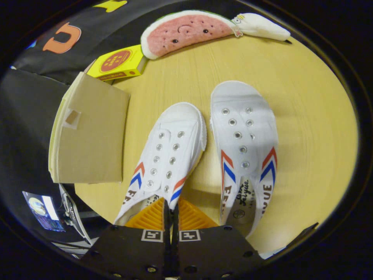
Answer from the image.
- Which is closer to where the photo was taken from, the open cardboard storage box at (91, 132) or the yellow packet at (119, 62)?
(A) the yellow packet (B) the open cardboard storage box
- B
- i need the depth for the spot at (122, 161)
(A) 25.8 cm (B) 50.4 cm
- A
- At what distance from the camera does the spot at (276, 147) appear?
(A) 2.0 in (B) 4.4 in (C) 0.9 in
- B
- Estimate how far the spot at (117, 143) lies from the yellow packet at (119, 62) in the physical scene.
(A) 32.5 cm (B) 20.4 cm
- A
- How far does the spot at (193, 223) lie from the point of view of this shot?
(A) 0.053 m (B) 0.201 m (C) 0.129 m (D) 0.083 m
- D
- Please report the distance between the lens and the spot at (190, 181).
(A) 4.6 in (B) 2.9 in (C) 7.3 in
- C
